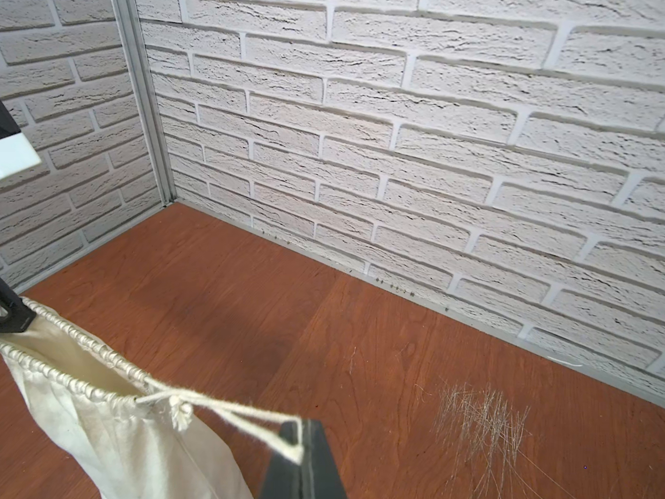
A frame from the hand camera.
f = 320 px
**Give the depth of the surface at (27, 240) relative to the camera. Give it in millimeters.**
613mm

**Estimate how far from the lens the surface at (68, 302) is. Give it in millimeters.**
563mm

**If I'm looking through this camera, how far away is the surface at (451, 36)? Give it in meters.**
0.465m

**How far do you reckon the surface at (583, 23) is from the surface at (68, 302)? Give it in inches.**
34.4in

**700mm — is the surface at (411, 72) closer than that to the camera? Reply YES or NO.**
YES

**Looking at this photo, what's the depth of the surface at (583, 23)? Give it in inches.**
16.1in

